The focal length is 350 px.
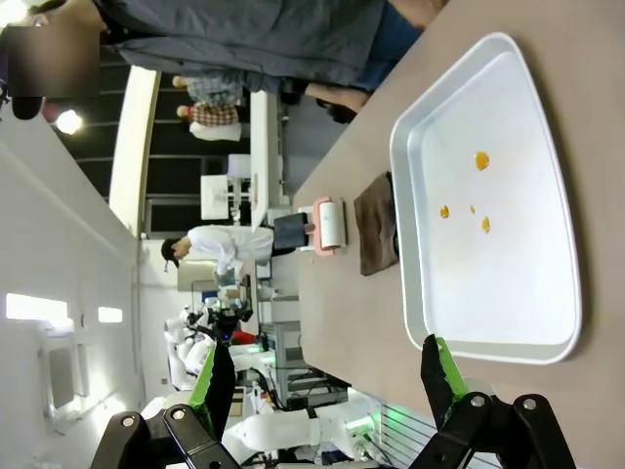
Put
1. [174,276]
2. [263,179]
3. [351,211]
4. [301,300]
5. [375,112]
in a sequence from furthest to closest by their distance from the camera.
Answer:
1. [174,276]
2. [263,179]
3. [301,300]
4. [351,211]
5. [375,112]

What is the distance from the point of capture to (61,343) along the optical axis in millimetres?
2537

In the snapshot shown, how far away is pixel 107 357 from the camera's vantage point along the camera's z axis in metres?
3.83

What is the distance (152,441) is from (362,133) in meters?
0.72

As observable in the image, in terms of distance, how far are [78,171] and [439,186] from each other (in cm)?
382.6

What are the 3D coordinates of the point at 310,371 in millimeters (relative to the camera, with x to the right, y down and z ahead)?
(-19, 937, 2450)

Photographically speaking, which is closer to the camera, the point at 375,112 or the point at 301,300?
the point at 375,112

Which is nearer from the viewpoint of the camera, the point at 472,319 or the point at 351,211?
the point at 472,319

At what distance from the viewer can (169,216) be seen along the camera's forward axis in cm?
642.4

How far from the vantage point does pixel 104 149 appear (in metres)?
5.55

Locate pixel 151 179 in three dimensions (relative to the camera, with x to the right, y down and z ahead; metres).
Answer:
(-3.117, -1.200, 6.372)

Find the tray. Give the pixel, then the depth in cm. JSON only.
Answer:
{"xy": [508, 283], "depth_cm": 35.5}

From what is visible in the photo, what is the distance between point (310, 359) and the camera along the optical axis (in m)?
1.12

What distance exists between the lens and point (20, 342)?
183.8cm

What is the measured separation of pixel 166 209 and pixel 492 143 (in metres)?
6.76

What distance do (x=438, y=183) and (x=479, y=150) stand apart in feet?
0.30

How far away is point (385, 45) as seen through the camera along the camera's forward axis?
0.68 m

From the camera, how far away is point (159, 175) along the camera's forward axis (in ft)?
21.08
